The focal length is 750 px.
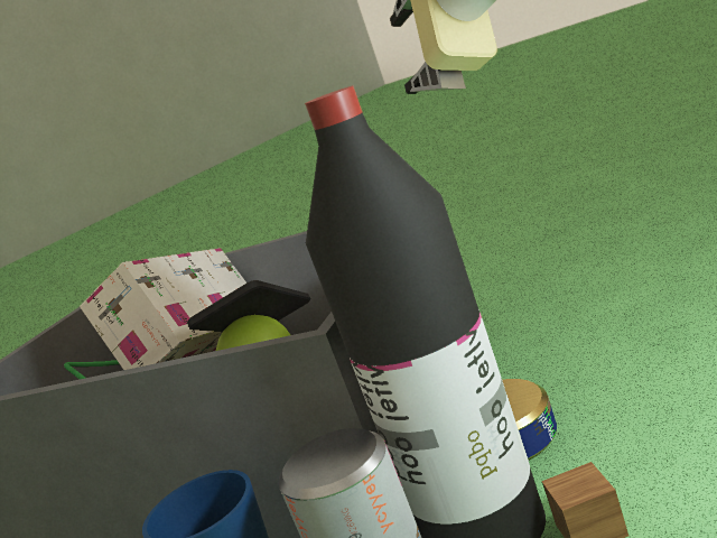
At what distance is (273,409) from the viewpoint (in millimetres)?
523

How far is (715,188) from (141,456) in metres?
0.808

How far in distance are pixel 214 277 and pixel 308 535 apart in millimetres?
405

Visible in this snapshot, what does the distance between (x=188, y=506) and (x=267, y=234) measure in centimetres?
129.2

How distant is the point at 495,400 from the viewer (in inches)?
18.37

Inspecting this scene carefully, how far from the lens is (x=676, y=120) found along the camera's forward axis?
143.1 centimetres

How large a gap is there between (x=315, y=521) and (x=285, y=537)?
16.7cm

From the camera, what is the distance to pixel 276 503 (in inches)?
21.86

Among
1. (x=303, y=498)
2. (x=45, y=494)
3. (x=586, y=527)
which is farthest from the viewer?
(x=45, y=494)

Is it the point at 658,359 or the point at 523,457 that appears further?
the point at 658,359

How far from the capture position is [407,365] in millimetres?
441

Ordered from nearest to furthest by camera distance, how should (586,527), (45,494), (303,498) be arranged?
(303,498) < (586,527) < (45,494)

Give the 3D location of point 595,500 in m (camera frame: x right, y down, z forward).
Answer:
(0.144, 0.141, 0.459)

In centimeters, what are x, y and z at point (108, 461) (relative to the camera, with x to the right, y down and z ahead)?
(-19.6, 15.0, 59.1)

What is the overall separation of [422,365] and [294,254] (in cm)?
38.9

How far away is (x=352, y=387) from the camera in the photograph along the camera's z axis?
1.660 ft

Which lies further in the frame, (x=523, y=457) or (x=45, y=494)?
(x=45, y=494)

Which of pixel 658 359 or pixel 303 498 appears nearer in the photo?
pixel 303 498

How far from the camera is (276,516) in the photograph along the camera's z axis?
56.0cm

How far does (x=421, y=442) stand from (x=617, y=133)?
119.7cm

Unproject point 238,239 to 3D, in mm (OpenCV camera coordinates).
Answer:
(-292, -72, 1832)

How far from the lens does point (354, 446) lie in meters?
0.437

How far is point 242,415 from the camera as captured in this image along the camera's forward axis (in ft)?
1.749
